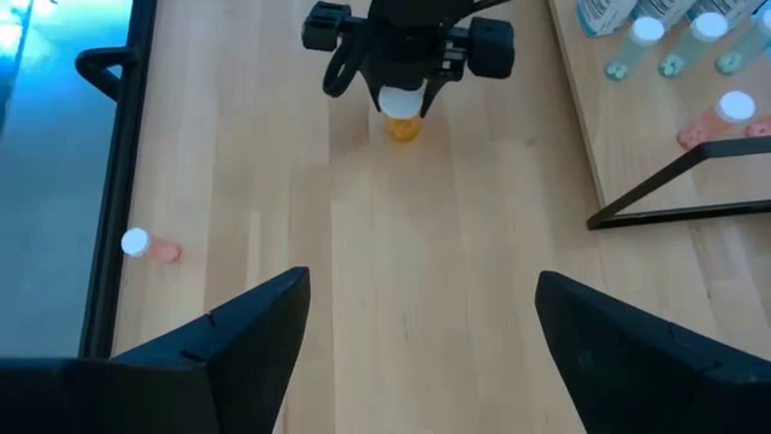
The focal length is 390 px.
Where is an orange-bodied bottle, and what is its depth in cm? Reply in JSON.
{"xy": [400, 101], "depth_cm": 38.8}
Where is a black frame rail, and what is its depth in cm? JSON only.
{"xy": [737, 146], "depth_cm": 23.9}
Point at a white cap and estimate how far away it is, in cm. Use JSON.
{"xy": [735, 107], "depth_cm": 32.2}
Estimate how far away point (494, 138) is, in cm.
44.8
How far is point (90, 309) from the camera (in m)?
0.408
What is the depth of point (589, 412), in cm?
8.3
